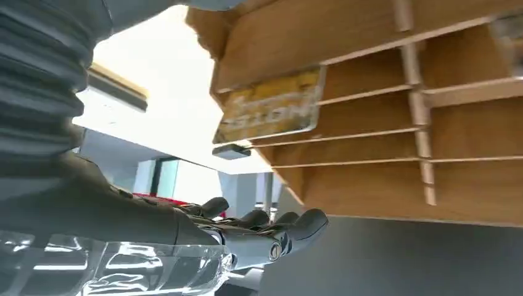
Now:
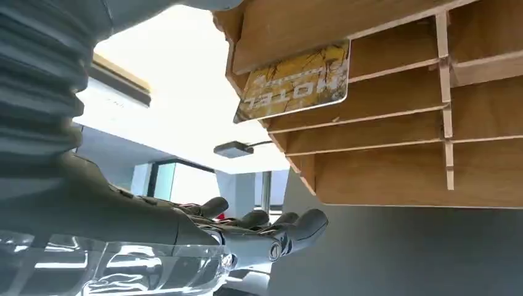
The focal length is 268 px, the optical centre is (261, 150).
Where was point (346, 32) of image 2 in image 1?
[319, 58]
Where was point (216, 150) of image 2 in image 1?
[214, 152]
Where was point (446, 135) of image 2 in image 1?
[422, 155]
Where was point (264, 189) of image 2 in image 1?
[266, 188]
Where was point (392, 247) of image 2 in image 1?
[378, 257]
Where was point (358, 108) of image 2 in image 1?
[337, 126]
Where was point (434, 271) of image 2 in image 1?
[418, 282]
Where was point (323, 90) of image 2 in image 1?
[294, 116]
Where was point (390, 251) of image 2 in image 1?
[377, 260]
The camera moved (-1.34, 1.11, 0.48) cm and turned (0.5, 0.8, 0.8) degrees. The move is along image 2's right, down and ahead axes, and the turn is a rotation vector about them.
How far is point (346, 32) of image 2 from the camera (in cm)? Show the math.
Match in image 1: (319, 58)
Lens distortion: small
Corrected for the turn = (319, 58) rotated by (-0.5, -0.8, -0.8) degrees = (314, 60)
Disparity in x = 314 − 346 = -32 px
Pixels from centre = 314 − 261 = 53 px
Depth = (focal length × move right − pixels from centre × move ahead) ÷ disparity = (268 × (-1.34) − 53 × 0.48) ÷ (-32) = (-359.12 − 25.44) ÷ (-32) = -384.56 ÷ (-32) = 12.0 cm
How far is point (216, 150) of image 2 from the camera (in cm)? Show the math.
Match in image 1: (214, 152)
Lens distortion: small
Corrected for the turn = (214, 152) rotated by (-0.5, -0.8, -0.8) degrees = (210, 155)
Disparity in x = 210 − 216 = -6 px, too small to triangulate
Estimated depth ≈ 55.4 cm
